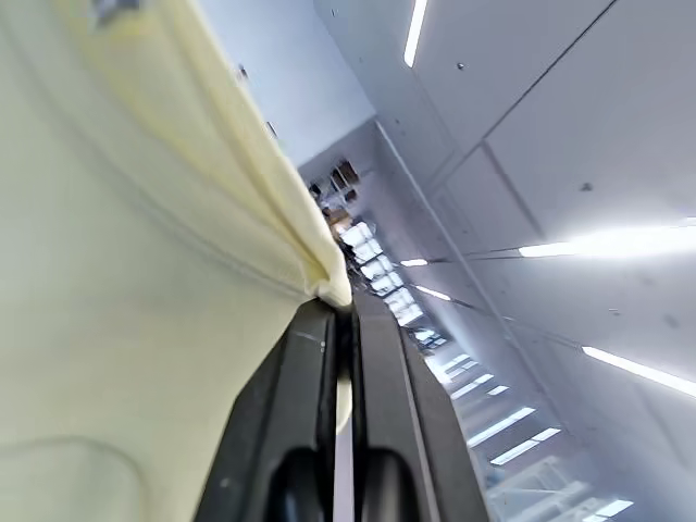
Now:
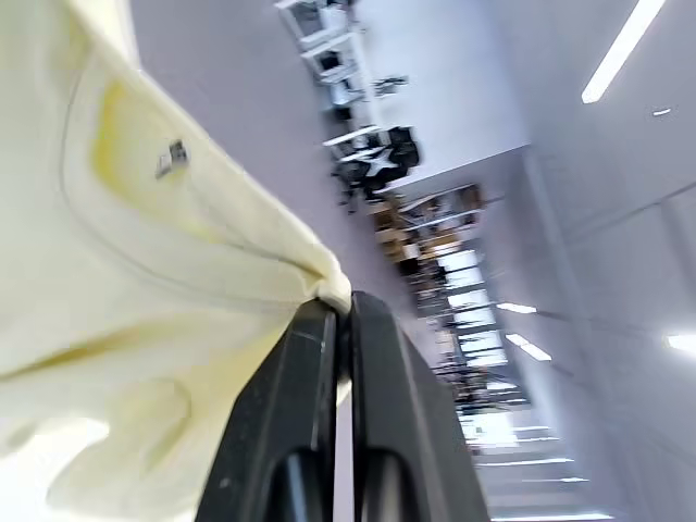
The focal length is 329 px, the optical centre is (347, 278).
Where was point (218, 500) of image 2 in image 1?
on the gripper
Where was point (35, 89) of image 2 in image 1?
out of view
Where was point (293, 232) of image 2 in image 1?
moved
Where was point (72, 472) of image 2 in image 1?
out of view
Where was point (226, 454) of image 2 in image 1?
on the gripper
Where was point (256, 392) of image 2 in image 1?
on the gripper
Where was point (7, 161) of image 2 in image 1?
out of view
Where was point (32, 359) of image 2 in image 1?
out of view
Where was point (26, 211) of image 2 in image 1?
out of view
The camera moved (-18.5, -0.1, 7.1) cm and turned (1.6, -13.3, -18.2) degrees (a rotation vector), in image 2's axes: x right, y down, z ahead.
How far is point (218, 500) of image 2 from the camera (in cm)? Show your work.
Match in image 1: it moves with the camera, so can't triangulate
Depth ≈ 4.8 cm
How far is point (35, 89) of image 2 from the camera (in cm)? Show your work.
Match in image 1: out of view, so can't triangulate
Depth ≈ 13.7 cm
